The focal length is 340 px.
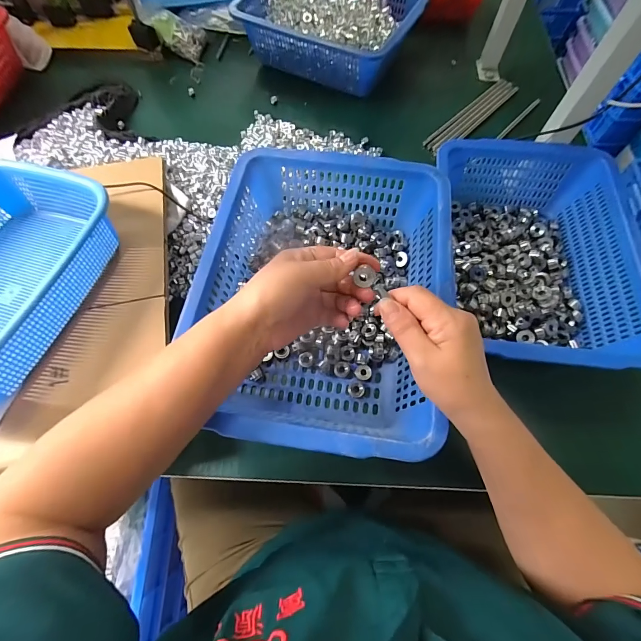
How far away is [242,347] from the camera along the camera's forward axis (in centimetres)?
27.8

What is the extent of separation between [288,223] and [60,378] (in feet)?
1.055

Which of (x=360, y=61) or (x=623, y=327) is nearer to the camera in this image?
(x=623, y=327)

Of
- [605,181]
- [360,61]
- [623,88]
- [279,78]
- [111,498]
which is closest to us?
[111,498]

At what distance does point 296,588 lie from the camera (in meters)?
0.220

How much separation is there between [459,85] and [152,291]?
704 millimetres

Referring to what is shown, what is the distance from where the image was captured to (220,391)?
0.922 ft

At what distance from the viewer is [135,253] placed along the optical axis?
1.461ft

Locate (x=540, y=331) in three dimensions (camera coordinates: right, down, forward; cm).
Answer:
(27.2, 1.3, 41.9)

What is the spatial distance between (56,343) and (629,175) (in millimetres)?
1833

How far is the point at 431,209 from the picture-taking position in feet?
1.399

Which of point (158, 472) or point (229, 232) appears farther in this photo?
point (229, 232)

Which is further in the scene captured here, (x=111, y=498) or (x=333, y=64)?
(x=333, y=64)

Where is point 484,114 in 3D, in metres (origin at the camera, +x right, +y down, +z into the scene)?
(0.303, -0.381, 0.628)

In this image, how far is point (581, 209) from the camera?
480 millimetres

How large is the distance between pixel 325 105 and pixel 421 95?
0.636 ft

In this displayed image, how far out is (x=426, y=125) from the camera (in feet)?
2.055

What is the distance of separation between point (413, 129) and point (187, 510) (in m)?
0.744

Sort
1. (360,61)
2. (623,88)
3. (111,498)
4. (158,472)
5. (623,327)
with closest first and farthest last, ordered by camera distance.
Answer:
(111,498) → (158,472) → (623,327) → (360,61) → (623,88)

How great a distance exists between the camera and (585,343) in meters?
0.432

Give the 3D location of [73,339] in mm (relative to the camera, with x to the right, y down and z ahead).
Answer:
(-282, 21, 387)

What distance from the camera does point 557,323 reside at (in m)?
0.424

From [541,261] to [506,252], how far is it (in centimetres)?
5.1
